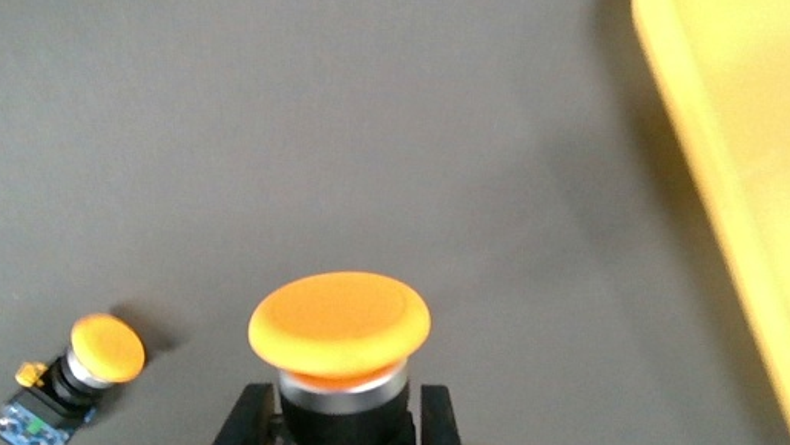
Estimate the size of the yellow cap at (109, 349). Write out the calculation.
True size ≈ 4.0 cm
Edges: (80, 320), (135, 375)
Size in pixels = √((135 - 80)² + (375 - 320)²) = 78 px
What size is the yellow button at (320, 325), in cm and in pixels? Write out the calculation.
True size ≈ 3.8 cm
Edges: (249, 325), (430, 325)
Size in pixels = 430 - 249 = 181 px
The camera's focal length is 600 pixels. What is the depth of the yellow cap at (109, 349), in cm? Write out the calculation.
Depth = focal length · true size / size in pixels = 600 · 4.0 / 78 = 30.8 cm
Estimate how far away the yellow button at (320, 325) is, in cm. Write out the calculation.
Depth = focal length · true size / size in pixels = 600 · 3.8 / 181 = 12.6 cm
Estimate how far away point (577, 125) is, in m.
0.298
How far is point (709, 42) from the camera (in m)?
0.285
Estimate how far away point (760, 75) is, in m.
0.291
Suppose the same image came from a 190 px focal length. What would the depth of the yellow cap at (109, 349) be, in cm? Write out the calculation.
Depth = focal length · true size / size in pixels = 190 · 4.0 / 78 = 9.7 cm
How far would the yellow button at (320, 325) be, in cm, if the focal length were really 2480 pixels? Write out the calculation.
Depth = focal length · true size / size in pixels = 2480 · 3.8 / 181 = 52.1 cm
